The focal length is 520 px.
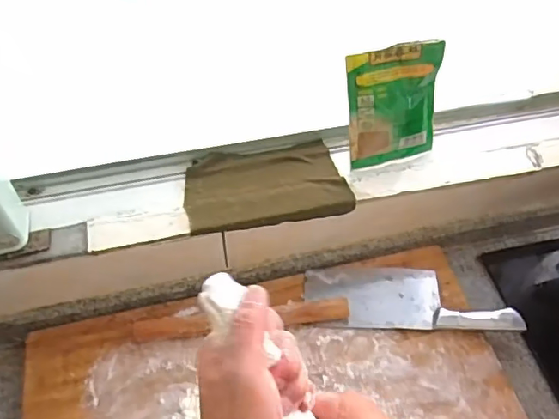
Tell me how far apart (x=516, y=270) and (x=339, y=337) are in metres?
0.62

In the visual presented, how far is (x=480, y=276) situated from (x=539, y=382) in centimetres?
16.4

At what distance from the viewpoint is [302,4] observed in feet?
2.48

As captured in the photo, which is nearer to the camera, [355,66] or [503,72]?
[355,66]

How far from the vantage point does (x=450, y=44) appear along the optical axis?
2.443 ft

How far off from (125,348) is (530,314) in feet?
1.85

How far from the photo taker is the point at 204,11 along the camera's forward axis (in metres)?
0.73

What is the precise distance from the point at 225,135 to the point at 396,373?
1.326ft

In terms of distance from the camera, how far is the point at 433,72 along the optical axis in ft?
2.13

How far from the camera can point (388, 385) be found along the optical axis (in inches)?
25.80

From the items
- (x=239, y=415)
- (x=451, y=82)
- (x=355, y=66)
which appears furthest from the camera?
(x=451, y=82)

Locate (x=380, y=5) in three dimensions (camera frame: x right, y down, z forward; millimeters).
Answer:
(144, -290, 743)

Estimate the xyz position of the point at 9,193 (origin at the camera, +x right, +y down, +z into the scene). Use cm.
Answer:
(-31.5, -1.8, 59.9)

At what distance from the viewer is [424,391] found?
65.3cm

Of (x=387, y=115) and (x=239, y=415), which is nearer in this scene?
(x=239, y=415)

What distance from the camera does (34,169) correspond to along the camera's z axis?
62.6cm

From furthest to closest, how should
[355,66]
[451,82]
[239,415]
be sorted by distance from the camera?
[451,82] > [355,66] > [239,415]

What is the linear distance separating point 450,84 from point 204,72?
0.36m

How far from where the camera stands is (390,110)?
0.66 metres

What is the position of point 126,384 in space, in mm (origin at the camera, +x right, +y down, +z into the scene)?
(-194, 222, 657)

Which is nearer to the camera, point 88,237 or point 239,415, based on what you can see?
point 239,415

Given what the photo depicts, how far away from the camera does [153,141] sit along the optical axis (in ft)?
2.39

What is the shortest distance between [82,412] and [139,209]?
0.846 feet
